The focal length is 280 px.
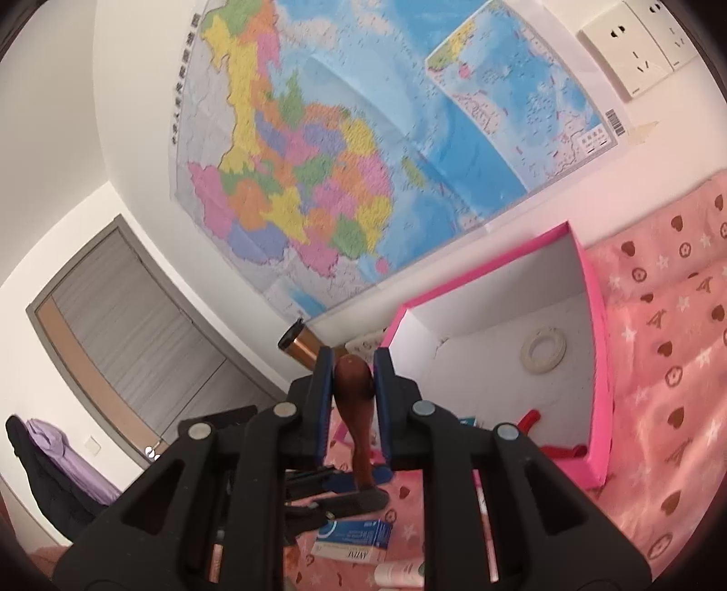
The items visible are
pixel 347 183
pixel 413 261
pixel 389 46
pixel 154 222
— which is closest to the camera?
pixel 389 46

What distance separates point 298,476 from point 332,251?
15.61 inches

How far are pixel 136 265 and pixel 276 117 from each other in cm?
144.1

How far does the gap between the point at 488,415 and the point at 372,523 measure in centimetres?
18.6

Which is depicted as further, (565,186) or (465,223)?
(465,223)

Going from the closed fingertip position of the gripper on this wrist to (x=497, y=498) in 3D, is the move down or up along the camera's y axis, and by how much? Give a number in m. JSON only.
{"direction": "down", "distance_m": 0.017}

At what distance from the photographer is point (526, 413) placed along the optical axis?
232mm

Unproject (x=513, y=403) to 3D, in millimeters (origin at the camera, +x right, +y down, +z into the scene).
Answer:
(181, 133, 257)

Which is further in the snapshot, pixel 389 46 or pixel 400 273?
pixel 400 273

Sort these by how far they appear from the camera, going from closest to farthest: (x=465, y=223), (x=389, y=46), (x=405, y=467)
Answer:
(x=405, y=467), (x=389, y=46), (x=465, y=223)

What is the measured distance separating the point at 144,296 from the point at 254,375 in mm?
784

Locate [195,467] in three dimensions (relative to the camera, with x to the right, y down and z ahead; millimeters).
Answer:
(-40, 47, 52)

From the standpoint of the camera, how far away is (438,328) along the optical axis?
44.5 centimetres

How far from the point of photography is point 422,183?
1.099 feet

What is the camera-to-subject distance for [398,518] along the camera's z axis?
9.51 inches

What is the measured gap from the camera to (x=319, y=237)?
1.701ft

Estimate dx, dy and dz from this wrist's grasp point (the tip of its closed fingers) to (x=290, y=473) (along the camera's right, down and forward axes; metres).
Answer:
(-0.061, 0.145, 0.092)

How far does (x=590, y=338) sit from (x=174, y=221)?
121.6cm

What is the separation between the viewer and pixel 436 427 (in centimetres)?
6.9

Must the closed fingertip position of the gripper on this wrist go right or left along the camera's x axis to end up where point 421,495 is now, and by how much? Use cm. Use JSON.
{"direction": "right", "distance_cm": 8.0}

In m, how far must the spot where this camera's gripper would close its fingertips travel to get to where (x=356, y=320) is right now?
0.520

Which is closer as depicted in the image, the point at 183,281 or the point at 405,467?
the point at 405,467

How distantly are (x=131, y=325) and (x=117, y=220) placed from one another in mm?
646

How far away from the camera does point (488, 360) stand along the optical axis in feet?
1.120

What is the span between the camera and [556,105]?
180 millimetres

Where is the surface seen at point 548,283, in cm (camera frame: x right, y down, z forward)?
(24.1, -0.2, 28.2)

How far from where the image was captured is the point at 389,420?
76 mm
